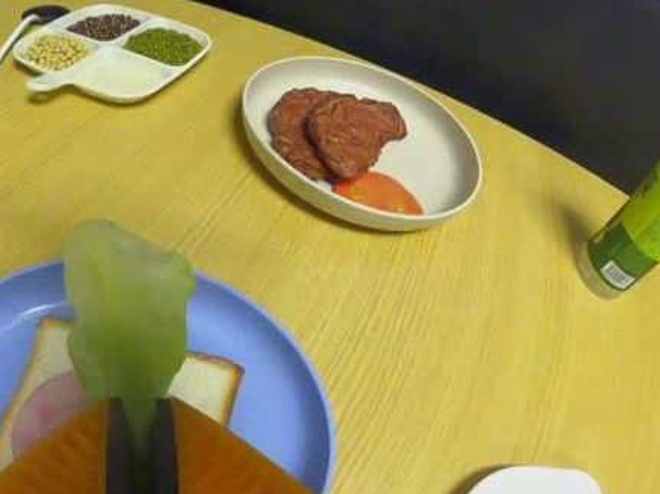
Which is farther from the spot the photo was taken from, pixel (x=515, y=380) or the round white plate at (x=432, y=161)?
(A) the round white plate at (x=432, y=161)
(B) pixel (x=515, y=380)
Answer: A
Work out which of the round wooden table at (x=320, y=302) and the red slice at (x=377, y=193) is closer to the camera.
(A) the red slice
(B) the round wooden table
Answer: B
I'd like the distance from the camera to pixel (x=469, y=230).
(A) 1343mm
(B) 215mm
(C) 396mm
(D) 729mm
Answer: C
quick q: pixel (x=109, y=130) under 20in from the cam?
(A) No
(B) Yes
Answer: B
